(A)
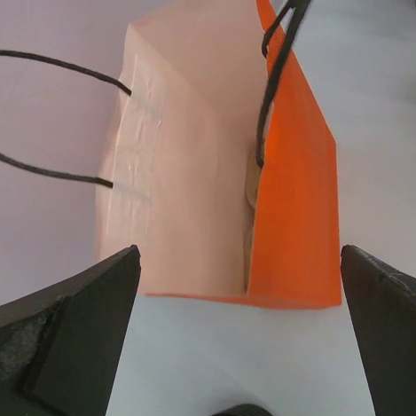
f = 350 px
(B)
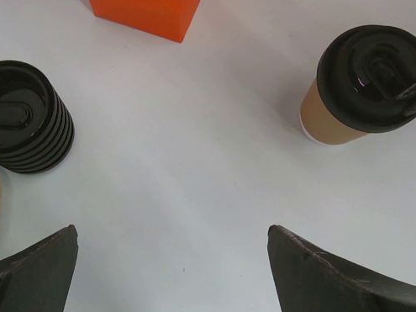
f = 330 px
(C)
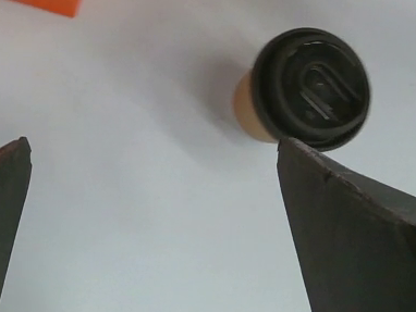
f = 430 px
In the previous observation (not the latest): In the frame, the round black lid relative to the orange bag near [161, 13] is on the left.
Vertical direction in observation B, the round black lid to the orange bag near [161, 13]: up.
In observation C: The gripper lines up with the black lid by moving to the right.
